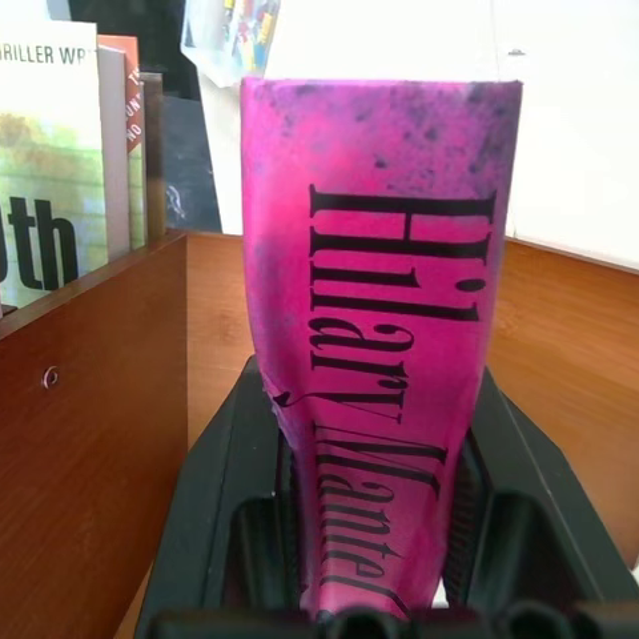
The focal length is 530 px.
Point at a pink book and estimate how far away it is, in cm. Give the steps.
Position in the image: (386, 333)
Endpoints: (256, 347), (486, 351)
Size in the image = sqrt((486 - 256)^2 + (351 - 347)^2) = 230 px
Real size: about 2.7 cm
Depth = focal length * real size / size in the image = 530 * 2.7 / 230 = 6.2 cm
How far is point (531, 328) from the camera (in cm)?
30.8
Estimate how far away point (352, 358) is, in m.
0.06
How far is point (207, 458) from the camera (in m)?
0.07
